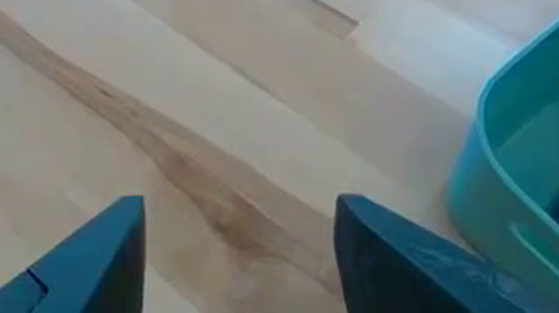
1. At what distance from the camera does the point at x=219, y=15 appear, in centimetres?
27.2 cm
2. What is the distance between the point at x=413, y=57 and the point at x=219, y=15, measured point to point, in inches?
3.5 in
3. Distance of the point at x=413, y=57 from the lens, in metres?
0.271 m
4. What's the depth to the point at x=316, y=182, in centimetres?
24.0 cm
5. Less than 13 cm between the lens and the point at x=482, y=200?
no
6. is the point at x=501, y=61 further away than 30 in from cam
no
